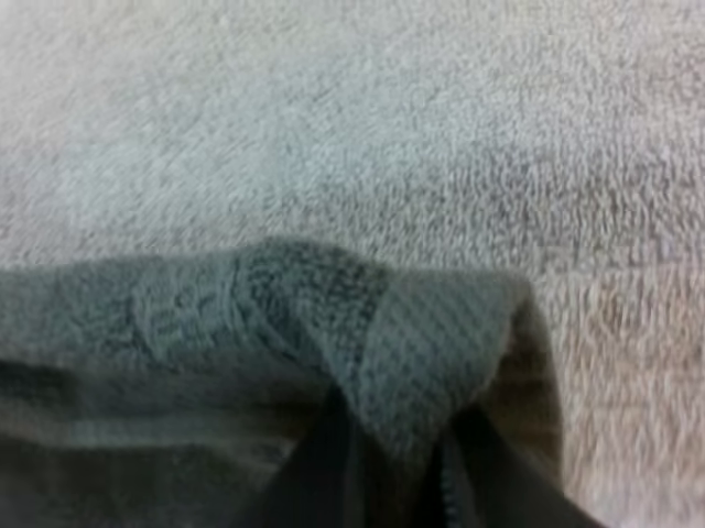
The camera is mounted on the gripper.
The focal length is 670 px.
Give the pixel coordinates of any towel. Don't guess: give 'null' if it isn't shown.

(274, 308)

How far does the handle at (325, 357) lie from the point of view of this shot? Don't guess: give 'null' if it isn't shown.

null

